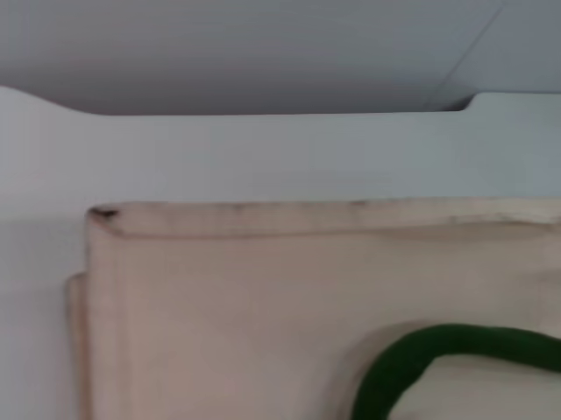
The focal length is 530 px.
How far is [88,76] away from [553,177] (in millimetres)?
476

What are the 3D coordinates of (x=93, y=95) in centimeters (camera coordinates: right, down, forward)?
(-16.7, -10.8, 49.6)

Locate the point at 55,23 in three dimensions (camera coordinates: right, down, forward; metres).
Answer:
(-0.168, -0.145, 0.413)

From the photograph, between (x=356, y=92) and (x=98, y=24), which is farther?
(x=356, y=92)

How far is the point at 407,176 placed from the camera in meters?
0.529

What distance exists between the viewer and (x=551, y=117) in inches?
23.74

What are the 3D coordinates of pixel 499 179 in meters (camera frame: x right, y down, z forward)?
(0.231, -0.034, 0.555)

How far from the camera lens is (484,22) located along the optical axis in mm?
472

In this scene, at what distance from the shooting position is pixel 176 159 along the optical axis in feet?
1.552

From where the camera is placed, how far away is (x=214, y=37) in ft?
1.442

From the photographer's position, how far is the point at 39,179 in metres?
0.431

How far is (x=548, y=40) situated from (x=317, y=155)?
242 millimetres

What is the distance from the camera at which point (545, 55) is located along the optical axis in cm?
53.0

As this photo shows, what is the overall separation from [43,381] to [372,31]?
378mm

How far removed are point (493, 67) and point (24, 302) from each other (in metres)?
0.474

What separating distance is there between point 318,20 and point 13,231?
291mm

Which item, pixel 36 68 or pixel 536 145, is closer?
pixel 36 68

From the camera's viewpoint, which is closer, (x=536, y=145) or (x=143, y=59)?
(x=143, y=59)

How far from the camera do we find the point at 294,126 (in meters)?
0.519

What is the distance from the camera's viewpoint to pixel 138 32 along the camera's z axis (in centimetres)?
42.5

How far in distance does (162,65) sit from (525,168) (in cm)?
38.3
